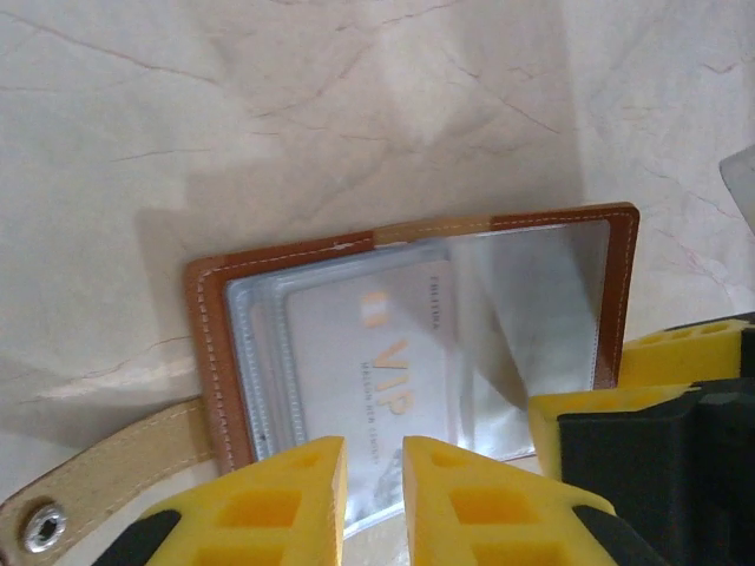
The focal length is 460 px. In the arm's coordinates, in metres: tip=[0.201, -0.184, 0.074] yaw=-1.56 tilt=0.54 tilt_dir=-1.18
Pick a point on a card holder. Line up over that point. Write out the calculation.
Card holder: pixel (375, 336)
Going straight down, the gripper lands at: (286, 364)
Gap right in the picture ≈ 0.028 m
Gap up in the picture ≈ 0.005 m
Picture right, in the arm's axes = (cos(yaw), sin(yaw)) = (cos(-1.56), sin(-1.56)) = (0.011, -1.000)
Picture up, in the arm's axes = (-sin(yaw), cos(yaw)) = (1.000, 0.011)
Move = gap right × picture right + gap up × picture up = 0.028 × (0.011, -1.000) + 0.005 × (1.000, 0.011) = (0.005, -0.028) m
New position = tip + move = (0.201, -0.184) + (0.005, -0.028) = (0.206, -0.212) m
Length of the move = √(0.005² + (-0.028)²) = 0.028 m
Lined up already (within 0.02 m)? 0.028 ≥ 0.02, so no
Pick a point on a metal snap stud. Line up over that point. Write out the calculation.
Metal snap stud: pixel (45, 525)
Going straight down, the gripper lands at: (286, 364)
Gap right in the picture ≈ -0.063 m
Gap up in the picture ≈ -0.023 m
Picture right, in the arm's axes = (cos(yaw), sin(yaw)) = (cos(-1.56), sin(-1.56)) = (0.011, -1.000)
Picture up, in the arm's axes = (-sin(yaw), cos(yaw)) = (1.000, 0.011)
Move = gap right × picture right + gap up × picture up = -0.063 × (0.011, -1.000) + (-0.023) × (1.000, 0.011) = (-0.024, 0.063) m
New position = tip + move = (0.201, -0.184) + (-0.024, 0.063) = (0.177, -0.121) m
Length of the move = √((-0.024)² + 0.063²) = 0.067 m
Lined up already (within 0.02 m)? 0.067 ≥ 0.02, so no
